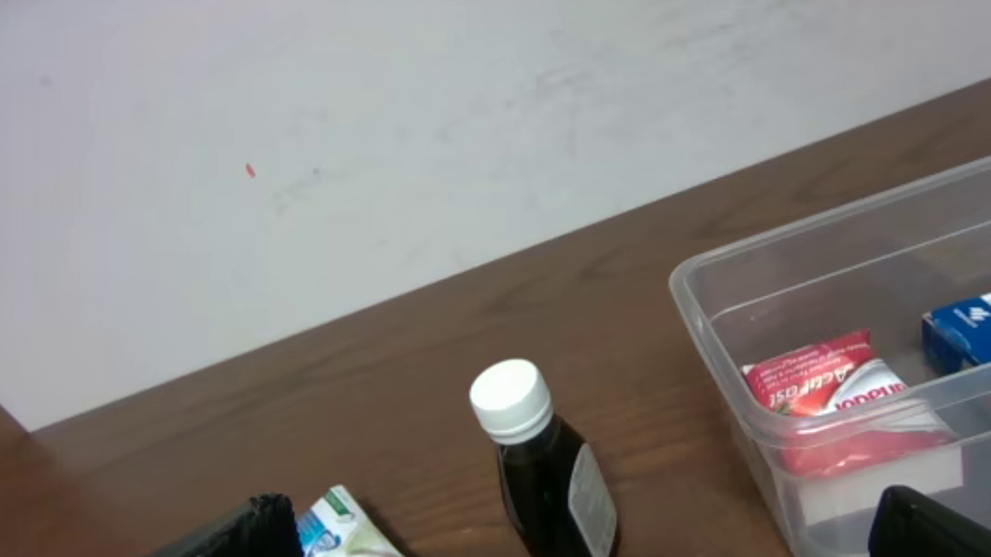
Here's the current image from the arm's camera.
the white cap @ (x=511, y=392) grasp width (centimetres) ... 2.9
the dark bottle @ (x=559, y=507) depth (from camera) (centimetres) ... 25.3
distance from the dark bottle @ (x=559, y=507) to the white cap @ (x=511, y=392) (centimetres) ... 5.6
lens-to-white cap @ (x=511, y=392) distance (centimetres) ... 23.8
